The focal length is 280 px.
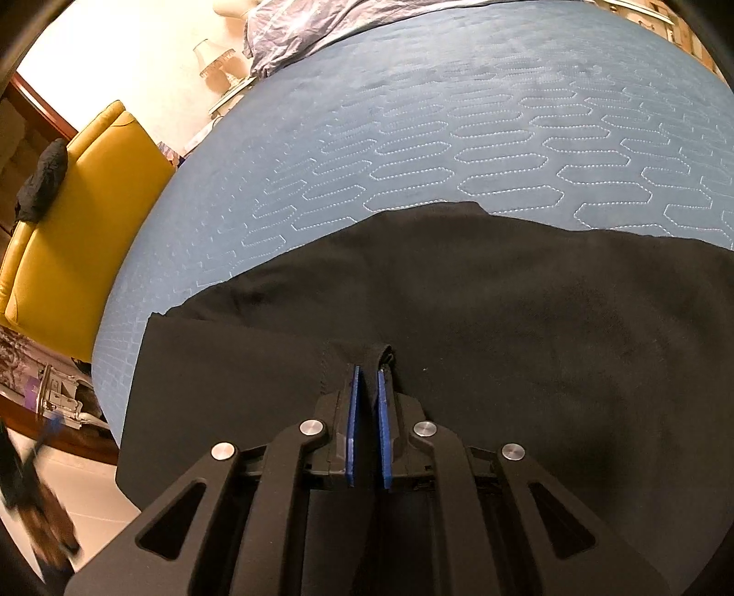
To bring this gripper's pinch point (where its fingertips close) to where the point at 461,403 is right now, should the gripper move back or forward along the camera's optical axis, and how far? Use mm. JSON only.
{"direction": "back", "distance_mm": 31}

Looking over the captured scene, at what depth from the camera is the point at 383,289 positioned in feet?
0.449

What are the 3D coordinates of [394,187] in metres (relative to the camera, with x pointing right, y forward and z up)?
(0.018, 0.188, 0.082)

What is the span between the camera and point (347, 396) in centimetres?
9.5

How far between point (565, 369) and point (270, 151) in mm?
410

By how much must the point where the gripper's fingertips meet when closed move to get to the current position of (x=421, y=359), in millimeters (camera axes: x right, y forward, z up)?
(21, -15, 14)

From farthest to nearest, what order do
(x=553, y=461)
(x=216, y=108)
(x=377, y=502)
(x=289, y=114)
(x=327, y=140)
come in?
(x=216, y=108) > (x=289, y=114) > (x=327, y=140) > (x=377, y=502) > (x=553, y=461)

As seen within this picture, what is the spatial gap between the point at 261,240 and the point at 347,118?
0.180 m

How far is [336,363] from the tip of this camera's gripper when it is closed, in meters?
0.018

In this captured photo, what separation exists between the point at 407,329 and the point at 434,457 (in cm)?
6.4

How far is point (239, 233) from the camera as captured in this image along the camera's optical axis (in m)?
0.266

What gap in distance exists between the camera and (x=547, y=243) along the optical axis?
98 millimetres

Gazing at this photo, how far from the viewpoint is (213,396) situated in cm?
15.8

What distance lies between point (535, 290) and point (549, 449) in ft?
0.189

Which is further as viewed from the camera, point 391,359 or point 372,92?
point 372,92

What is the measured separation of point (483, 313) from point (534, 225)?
1.88 inches

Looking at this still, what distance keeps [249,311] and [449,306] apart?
0.128 meters

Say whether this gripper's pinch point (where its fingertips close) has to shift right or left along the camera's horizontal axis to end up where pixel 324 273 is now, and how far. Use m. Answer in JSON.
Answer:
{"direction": "left", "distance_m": 0.026}

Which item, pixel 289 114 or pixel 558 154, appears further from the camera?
pixel 289 114

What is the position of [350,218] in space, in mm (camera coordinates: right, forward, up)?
(-13, 192, 59)

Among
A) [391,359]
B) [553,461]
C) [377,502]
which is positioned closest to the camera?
[553,461]

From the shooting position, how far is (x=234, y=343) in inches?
6.58

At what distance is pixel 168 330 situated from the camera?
0.216m

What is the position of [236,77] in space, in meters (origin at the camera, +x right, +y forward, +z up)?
(-0.962, 1.402, 1.651)

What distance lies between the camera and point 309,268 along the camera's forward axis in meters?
0.160

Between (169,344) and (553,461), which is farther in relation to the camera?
(169,344)

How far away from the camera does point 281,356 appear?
0.147 meters
